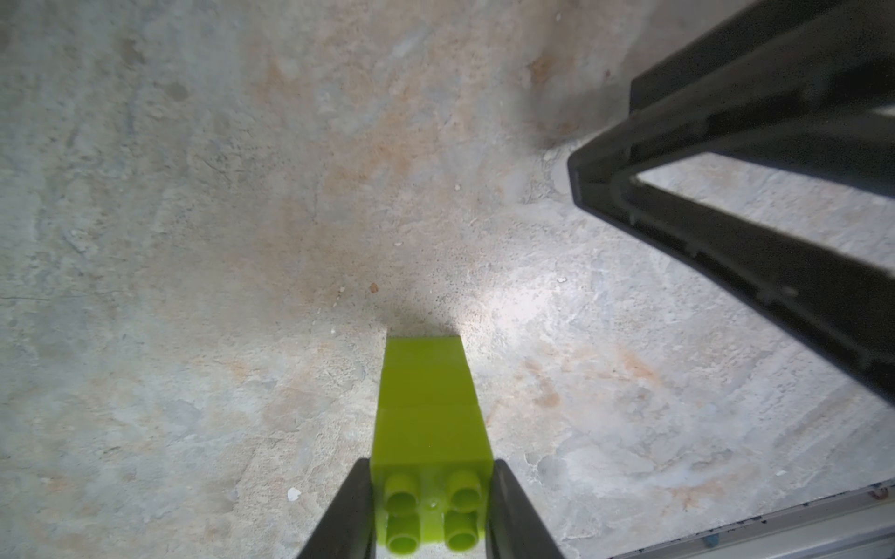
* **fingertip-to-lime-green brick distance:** 20 mm
